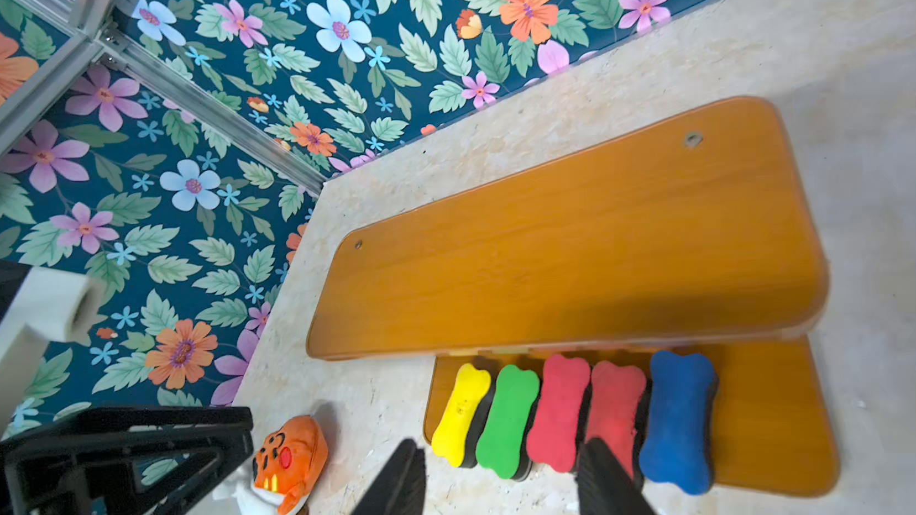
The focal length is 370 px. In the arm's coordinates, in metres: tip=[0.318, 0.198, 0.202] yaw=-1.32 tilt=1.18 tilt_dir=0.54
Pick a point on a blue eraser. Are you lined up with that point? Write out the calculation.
Blue eraser: pixel (673, 457)
Where the gripper would land if it went straight down: (679, 502)
Gap right in the picture ≈ 0.009 m
Gap up in the picture ≈ 0.018 m
Picture right, in the arm's axes = (cos(yaw), sin(yaw)) = (cos(-1.32), sin(-1.32)) = (0.248, -0.969)
Picture up, in the arm's axes = (-sin(yaw), cos(yaw)) = (0.969, 0.248)
Move = gap right * picture right + gap up * picture up = 0.009 * (0.248, -0.969) + 0.018 * (0.969, 0.248) = (0.020, -0.004) m
Target = tip + move = (0.318, 0.198) + (0.020, -0.004) = (0.338, 0.194) m
Distance to move = sqrt(0.020^2 + (-0.004)^2) = 0.02040 m
Lined up (within 0.02 m)? 0.02040 >= 0.02, so no
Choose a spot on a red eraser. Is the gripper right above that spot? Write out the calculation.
Red eraser: pixel (566, 372)
Where the gripper would land if it went straight down: (679, 502)
Gap right in the picture ≈ -0.050 m
Gap up in the picture ≈ 0.075 m
Picture right, in the arm's axes = (cos(yaw), sin(yaw)) = (cos(-1.32), sin(-1.32)) = (0.248, -0.969)
Picture up, in the arm's axes = (-sin(yaw), cos(yaw)) = (0.969, 0.248)
Move = gap right * picture right + gap up * picture up = -0.050 * (0.248, -0.969) + 0.075 * (0.969, 0.248) = (0.060, 0.067) m
Target = tip + move = (0.318, 0.198) + (0.060, 0.067) = (0.378, 0.265) m
Distance to move = sqrt(0.060^2 + 0.067^2) = 0.090 m
Lined up (within 0.02 m)? 0.090 >= 0.02, so no
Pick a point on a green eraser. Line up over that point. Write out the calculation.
Green eraser: pixel (500, 448)
Where the gripper would land if it went straight down: (679, 502)
Gap right in the picture ≈ -0.108 m
Gap up in the picture ≈ 0.033 m
Picture right, in the arm's axes = (cos(yaw), sin(yaw)) = (cos(-1.32), sin(-1.32)) = (0.248, -0.969)
Picture up, in the arm's axes = (-sin(yaw), cos(yaw)) = (0.969, 0.248)
Move = gap right * picture right + gap up * picture up = -0.108 * (0.248, -0.969) + 0.033 * (0.969, 0.248) = (0.005, 0.113) m
Target = tip + move = (0.318, 0.198) + (0.005, 0.113) = (0.323, 0.311) m
Distance to move = sqrt(0.005^2 + 0.113^2) = 0.113 m
Already lined up (within 0.02 m)? 0.113 >= 0.02, so no
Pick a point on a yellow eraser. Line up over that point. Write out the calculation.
Yellow eraser: pixel (459, 427)
Where the gripper would land if it went straight down: (679, 502)
Gap right in the picture ≈ -0.147 m
Gap up in the picture ≈ 0.050 m
Picture right, in the arm's axes = (cos(yaw), sin(yaw)) = (cos(-1.32), sin(-1.32)) = (0.248, -0.969)
Picture up, in the arm's axes = (-sin(yaw), cos(yaw)) = (0.969, 0.248)
Move = gap right * picture right + gap up * picture up = -0.147 * (0.248, -0.969) + 0.050 * (0.969, 0.248) = (0.012, 0.155) m
Target = tip + move = (0.318, 0.198) + (0.012, 0.155) = (0.330, 0.353) m
Distance to move = sqrt(0.012^2 + 0.155^2) = 0.155 m
Already lined up (within 0.02 m)? 0.155 >= 0.02, so no
